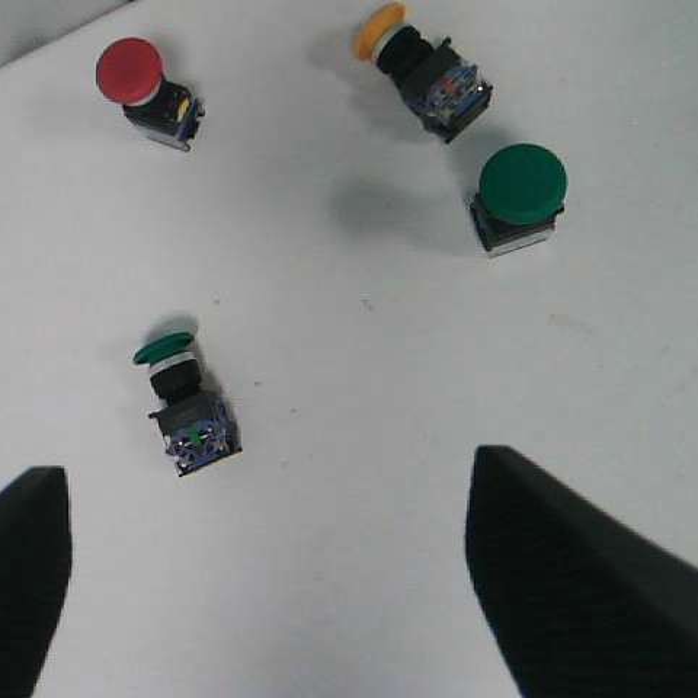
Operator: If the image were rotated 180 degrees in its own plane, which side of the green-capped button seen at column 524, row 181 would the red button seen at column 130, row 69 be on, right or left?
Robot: right
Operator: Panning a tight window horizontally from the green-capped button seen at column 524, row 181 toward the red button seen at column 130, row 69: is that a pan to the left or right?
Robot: left
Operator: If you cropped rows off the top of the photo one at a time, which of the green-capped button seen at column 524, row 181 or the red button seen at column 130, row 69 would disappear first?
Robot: the red button
